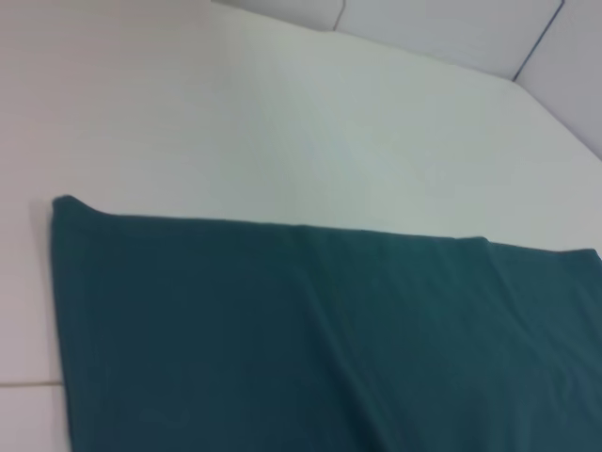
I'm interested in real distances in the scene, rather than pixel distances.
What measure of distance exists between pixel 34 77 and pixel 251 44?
299 millimetres

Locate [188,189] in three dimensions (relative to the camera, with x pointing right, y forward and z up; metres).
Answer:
(-0.081, 0.438, 0.031)

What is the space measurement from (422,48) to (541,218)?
406 mm

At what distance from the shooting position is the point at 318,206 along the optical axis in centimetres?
48.9

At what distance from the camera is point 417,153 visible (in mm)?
649

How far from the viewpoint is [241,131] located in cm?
53.6

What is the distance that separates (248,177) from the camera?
482 mm

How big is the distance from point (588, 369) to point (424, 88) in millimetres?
487

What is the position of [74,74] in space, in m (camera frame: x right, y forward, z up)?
(-0.189, 0.497, 0.133)

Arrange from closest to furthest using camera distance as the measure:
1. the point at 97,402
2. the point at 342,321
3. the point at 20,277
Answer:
the point at 97,402
the point at 20,277
the point at 342,321

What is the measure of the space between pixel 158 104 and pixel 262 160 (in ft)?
0.345

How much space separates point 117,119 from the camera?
47.2 cm

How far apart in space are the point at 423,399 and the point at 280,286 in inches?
4.61

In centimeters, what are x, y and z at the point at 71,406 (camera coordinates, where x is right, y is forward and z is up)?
(-10.6, 27.5, -8.4)

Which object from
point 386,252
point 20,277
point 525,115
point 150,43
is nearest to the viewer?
point 20,277

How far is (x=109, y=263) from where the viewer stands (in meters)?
0.349

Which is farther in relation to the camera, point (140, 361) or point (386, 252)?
point (386, 252)

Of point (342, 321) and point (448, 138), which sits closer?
point (342, 321)

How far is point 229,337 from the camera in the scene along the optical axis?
34.2 centimetres

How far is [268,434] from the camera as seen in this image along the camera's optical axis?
0.303 metres

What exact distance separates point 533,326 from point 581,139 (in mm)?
563

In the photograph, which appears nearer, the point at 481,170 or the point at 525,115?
the point at 481,170

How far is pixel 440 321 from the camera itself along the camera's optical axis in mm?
431
